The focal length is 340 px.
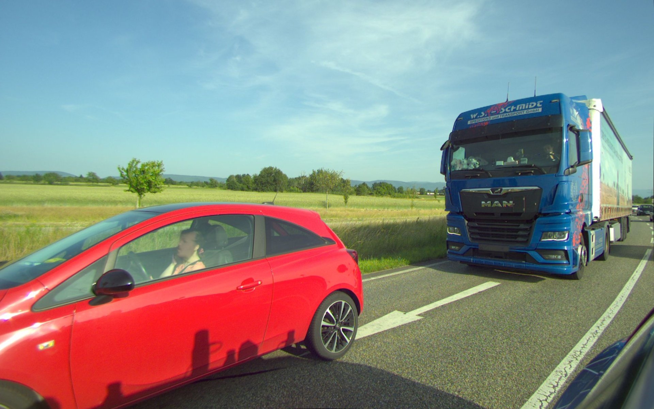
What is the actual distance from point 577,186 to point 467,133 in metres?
2.33

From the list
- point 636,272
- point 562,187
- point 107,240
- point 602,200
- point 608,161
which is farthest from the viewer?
point 608,161

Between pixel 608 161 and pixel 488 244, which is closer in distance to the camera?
pixel 488 244

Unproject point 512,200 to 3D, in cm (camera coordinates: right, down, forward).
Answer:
(376, 0, 670)

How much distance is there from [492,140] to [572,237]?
3079 mm

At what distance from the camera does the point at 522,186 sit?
6.64 m

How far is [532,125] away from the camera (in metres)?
6.65

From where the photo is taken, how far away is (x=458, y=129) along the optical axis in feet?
25.7

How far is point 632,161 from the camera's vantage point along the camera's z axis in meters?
15.7

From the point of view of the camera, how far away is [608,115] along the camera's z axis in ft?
29.7

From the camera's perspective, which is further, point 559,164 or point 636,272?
point 636,272

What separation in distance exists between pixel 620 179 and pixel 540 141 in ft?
18.3

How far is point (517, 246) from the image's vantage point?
6704mm

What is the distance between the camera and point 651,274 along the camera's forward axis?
7.27 metres

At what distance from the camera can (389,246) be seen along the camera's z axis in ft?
37.4

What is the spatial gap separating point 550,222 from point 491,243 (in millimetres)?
1147

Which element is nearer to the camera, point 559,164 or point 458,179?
point 559,164

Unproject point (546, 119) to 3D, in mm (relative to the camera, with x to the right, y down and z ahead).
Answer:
(4310, -1507, 6517)

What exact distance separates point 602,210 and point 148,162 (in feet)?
84.7

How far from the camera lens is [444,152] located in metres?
8.21

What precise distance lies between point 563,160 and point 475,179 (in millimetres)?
1612

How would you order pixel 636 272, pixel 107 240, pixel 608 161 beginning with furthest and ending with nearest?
pixel 608 161, pixel 636 272, pixel 107 240

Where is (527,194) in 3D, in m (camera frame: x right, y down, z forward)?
(3.97, -0.12, 6.57)
